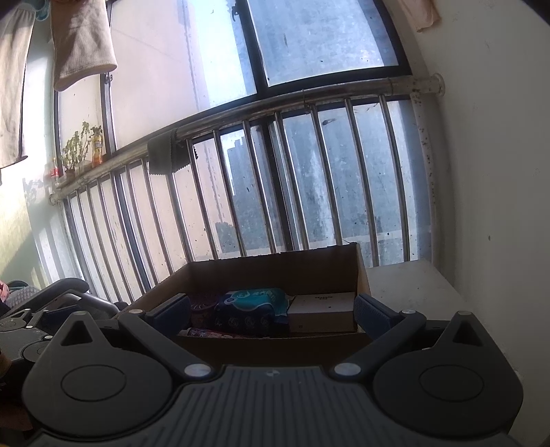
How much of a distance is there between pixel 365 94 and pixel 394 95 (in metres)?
0.159

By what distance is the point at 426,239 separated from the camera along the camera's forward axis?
1190 millimetres

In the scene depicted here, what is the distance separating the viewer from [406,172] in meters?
1.139

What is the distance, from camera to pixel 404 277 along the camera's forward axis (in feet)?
1.780

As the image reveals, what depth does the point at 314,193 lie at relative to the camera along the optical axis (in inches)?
51.60

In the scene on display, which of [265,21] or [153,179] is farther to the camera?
[153,179]

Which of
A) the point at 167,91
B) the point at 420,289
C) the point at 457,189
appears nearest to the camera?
the point at 420,289

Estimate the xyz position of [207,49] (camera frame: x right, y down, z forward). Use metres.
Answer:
(-0.454, -1.205, 1.249)

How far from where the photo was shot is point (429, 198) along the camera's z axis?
111.5cm

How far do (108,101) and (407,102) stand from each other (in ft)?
7.118

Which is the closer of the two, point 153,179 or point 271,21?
point 271,21

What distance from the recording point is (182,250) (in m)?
1.690

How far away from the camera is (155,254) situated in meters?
1.813

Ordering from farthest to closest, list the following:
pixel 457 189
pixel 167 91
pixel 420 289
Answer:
pixel 167 91 → pixel 457 189 → pixel 420 289

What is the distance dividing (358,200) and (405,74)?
76.0cm

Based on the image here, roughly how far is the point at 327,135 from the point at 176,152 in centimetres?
87.5

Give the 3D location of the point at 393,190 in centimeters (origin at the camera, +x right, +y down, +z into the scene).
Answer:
(58.8, -23.8, 117.5)

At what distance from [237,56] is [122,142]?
3.584ft

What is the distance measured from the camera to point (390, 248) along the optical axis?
49.39 inches

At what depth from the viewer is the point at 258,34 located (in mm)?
1148

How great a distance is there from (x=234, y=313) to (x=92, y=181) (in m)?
2.156

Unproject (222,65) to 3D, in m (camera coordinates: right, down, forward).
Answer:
(-0.339, -1.048, 1.260)
